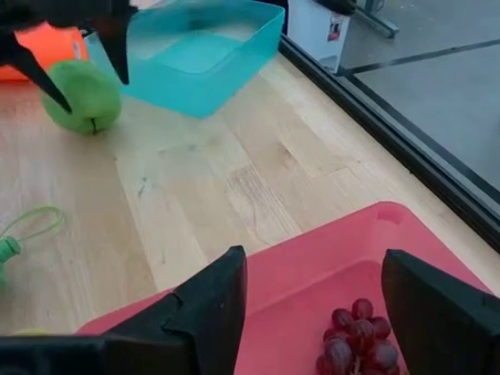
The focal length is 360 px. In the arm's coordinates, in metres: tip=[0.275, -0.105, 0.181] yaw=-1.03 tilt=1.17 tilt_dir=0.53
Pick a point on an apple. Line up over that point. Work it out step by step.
Apple: at (89, 87)
Where the gripper would land: below the image
Gap right in the image ≈ -0.207 m
Gap up in the image ≈ 0.283 m
Image right, in the arm's axes = (cos(yaw), sin(yaw)) = (cos(-1.03), sin(-1.03)) = (0.515, -0.857)
Image up, in the arm's axes = (-sin(yaw), cos(yaw)) = (0.857, 0.515)
Move = gap right × image right + gap up × image up = -0.207 × (0.515, -0.857) + 0.283 × (0.857, 0.515) = (0.136, 0.323) m
Goal = tip + move = (0.275, -0.105) + (0.136, 0.323) = (0.411, 0.218) m
Length of the move = √(0.136² + 0.323²) = 0.350 m
Lined up before moving (within 0.02 m)? 0.350 ≥ 0.02, so no
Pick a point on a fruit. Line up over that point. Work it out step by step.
Fruit: at (363, 310)
Where the gripper would land: below the image
Gap right in the image ≈ 0.059 m
Gap up in the image ≈ 0.073 m
Image right, in the arm's axes = (cos(yaw), sin(yaw)) = (cos(-1.03), sin(-1.03)) = (0.515, -0.857)
Image up, in the arm's axes = (-sin(yaw), cos(yaw)) = (0.857, 0.515)
Move = gap right × image right + gap up × image up = 0.059 × (0.515, -0.857) + 0.073 × (0.857, 0.515) = (0.093, -0.013) m
Goal = tip + move = (0.275, -0.105) + (0.093, -0.013) = (0.368, -0.118) m
Length of the move = √(0.093² + (-0.013)²) = 0.094 m
Lined up before moving (within 0.02 m)? 0.094 ≥ 0.02, so no
